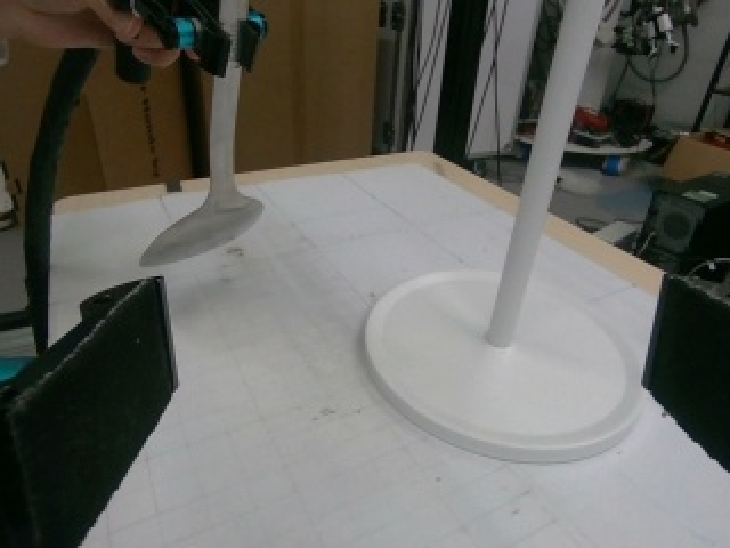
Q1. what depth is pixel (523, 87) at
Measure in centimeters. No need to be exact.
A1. 263 centimeters

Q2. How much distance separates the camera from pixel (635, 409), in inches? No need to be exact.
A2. 13 inches

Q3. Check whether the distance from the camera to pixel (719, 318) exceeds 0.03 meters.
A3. yes

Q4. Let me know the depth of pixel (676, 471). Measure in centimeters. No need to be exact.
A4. 30 centimeters

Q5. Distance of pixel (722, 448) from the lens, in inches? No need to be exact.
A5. 3 inches

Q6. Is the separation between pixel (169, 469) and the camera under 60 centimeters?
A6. yes

